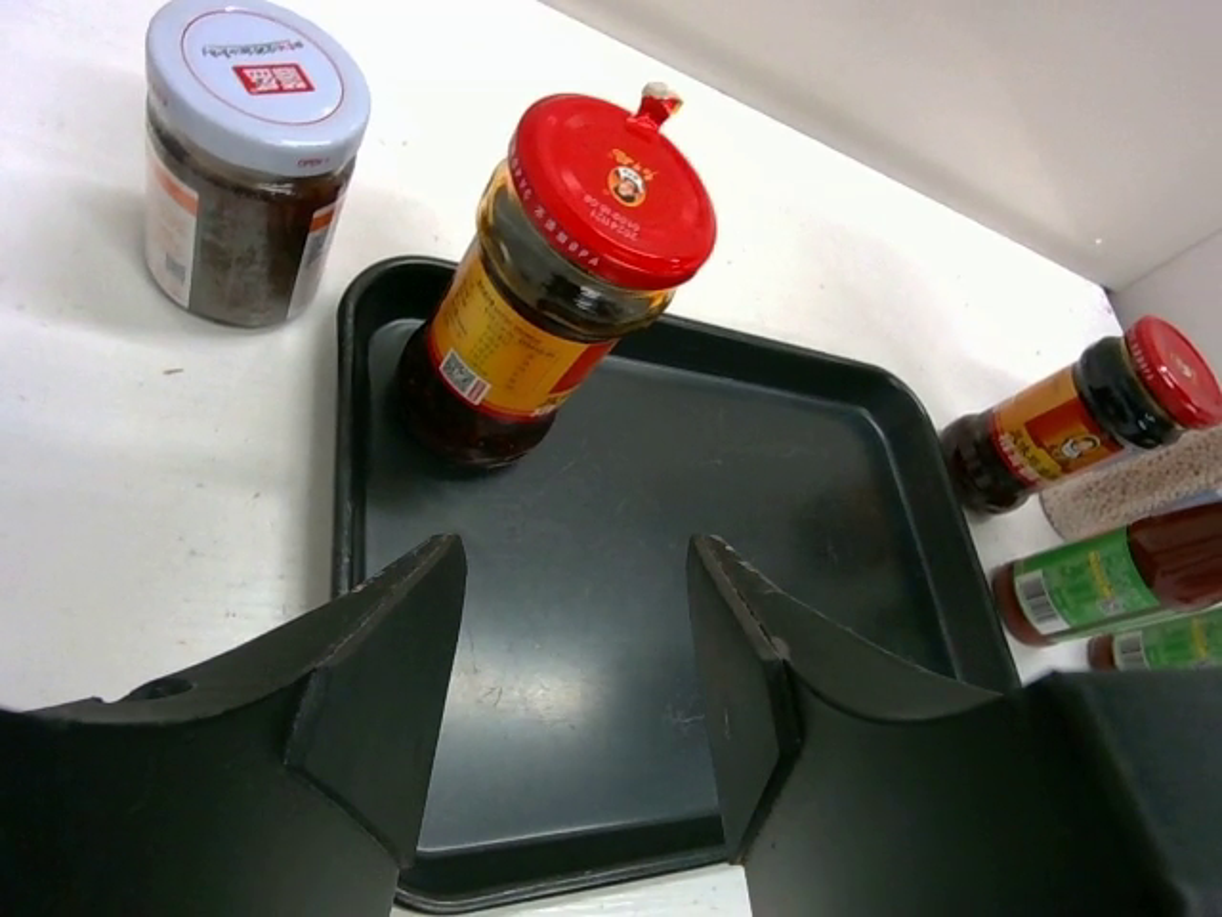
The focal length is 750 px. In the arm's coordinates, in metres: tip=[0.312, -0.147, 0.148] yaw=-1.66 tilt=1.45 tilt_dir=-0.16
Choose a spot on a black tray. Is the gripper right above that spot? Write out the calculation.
Black tray: pixel (783, 449)
Going straight down, the gripper lands at: (384, 700)
Offset right in the picture: about 0.192 m
Offset up in the picture: about 0.157 m
Picture right, in the arm's axes = (cos(yaw), sin(yaw)) = (cos(-1.66), sin(-1.66)) = (-0.089, -0.996)
Picture up, in the arm's axes = (-sin(yaw), cos(yaw)) = (0.996, -0.089)
Move = offset right * picture right + offset up * picture up = 0.192 * (-0.089, -0.996) + 0.157 * (0.996, -0.089) = (0.139, -0.205) m
New position = tip + move = (0.312, -0.147) + (0.139, -0.205) = (0.451, -0.352) m
Distance to move = sqrt(0.139^2 + (-0.205)^2) = 0.248 m
Lined up (within 0.02 m)? 0.248 >= 0.02, so no
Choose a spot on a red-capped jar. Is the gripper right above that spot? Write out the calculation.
Red-capped jar: pixel (596, 220)
Going straight down, the gripper lands at: (384, 700)
Offset right in the picture: about 0.003 m
Offset up in the picture: about 0.095 m
Picture right, in the arm's axes = (cos(yaw), sin(yaw)) = (cos(-1.66), sin(-1.66)) = (-0.089, -0.996)
Picture up, in the arm's axes = (-sin(yaw), cos(yaw)) = (0.996, -0.089)
Move = offset right * picture right + offset up * picture up = 0.003 * (-0.089, -0.996) + 0.095 * (0.996, -0.089) = (0.094, -0.011) m
New position = tip + move = (0.312, -0.147) + (0.094, -0.011) = (0.406, -0.158) m
Distance to move = sqrt(0.094^2 + (-0.011)^2) = 0.095 m
Lined up (within 0.02 m)? 0.095 >= 0.02, so no
